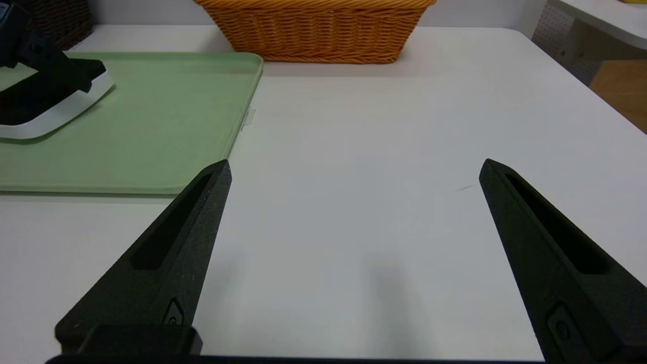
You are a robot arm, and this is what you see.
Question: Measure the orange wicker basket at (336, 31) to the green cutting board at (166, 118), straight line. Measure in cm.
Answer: Approximately 22.8 cm

